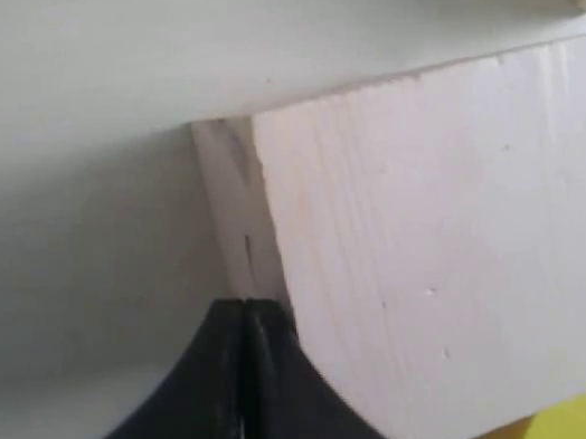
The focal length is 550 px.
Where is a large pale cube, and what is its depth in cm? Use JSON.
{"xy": [424, 241], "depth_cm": 10.5}
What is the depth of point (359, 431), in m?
0.071
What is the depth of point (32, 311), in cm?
16.7
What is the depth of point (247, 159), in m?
0.104
